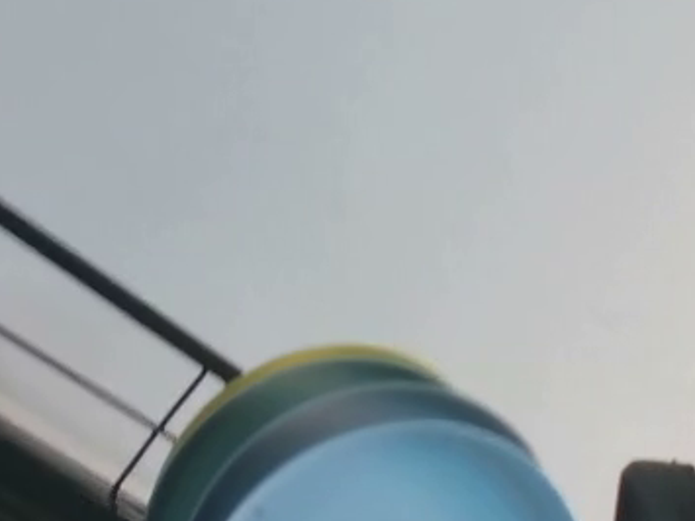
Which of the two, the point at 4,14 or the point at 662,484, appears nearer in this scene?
the point at 662,484

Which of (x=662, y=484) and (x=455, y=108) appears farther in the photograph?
(x=455, y=108)

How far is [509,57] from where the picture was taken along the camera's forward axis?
0.648 metres

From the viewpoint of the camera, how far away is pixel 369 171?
656 mm

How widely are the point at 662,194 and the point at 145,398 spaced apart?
0.323 metres

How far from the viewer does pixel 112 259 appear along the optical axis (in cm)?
64.5

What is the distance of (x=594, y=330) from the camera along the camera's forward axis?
71.2 centimetres

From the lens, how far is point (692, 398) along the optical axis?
73.8 centimetres

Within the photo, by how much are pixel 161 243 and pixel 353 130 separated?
0.122 m

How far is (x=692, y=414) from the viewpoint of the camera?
2.433 ft

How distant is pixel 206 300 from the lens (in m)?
0.664

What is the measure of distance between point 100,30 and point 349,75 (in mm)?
132

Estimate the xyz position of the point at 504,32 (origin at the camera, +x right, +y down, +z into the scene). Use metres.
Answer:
(0.082, -0.121, 0.642)

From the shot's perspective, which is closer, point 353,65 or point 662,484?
point 662,484

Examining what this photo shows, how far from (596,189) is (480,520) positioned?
23.6 cm

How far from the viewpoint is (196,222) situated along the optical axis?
64.8 centimetres

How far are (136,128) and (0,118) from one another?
0.070 m

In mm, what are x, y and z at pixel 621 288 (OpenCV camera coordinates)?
(158, 17, 706)

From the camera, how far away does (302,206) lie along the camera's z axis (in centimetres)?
65.6

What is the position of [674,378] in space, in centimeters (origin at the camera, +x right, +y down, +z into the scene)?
(19.5, 7.2, 73.2)

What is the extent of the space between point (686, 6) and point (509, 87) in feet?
0.330
